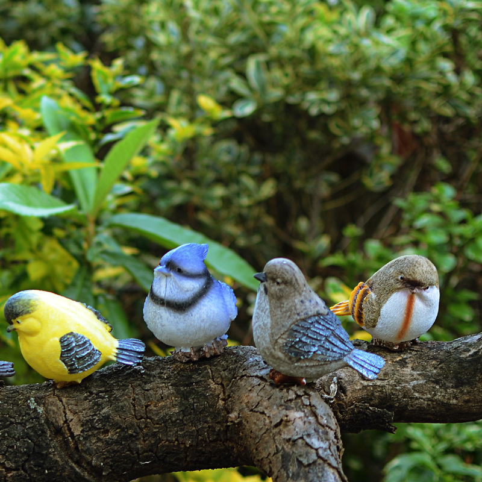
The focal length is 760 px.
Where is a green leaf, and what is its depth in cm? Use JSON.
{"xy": [188, 235], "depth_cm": 69.1}
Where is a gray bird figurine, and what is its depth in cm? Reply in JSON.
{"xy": [302, 329], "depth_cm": 47.3}
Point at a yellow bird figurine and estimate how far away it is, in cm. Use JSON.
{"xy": [65, 337], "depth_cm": 49.0}
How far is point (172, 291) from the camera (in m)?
0.497
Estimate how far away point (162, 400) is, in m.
0.513
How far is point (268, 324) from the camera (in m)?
0.477
